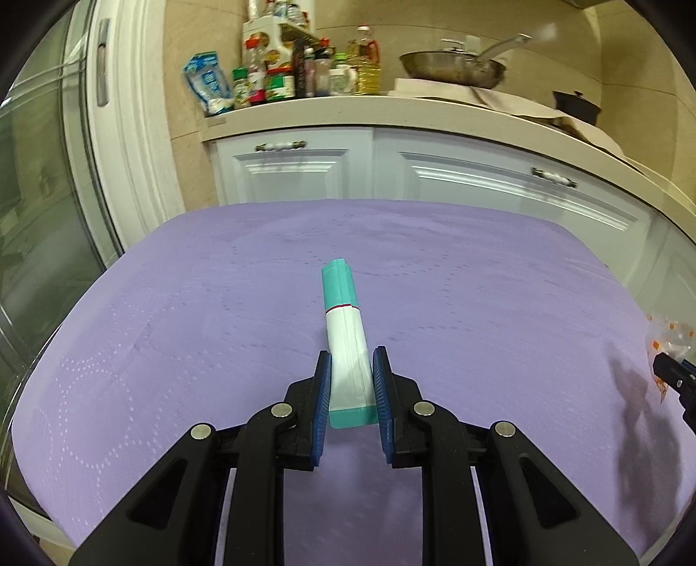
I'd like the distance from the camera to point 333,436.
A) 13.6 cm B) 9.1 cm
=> A
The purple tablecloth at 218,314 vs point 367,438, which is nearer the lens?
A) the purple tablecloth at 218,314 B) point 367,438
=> B
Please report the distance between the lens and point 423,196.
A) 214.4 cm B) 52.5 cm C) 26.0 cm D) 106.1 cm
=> B
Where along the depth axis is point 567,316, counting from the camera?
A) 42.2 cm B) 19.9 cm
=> B
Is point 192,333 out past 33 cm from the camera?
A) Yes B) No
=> B
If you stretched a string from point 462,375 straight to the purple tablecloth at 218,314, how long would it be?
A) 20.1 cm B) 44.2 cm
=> A
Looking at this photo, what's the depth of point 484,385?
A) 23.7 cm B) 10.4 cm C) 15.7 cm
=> C
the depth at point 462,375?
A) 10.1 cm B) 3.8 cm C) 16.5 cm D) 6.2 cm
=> C
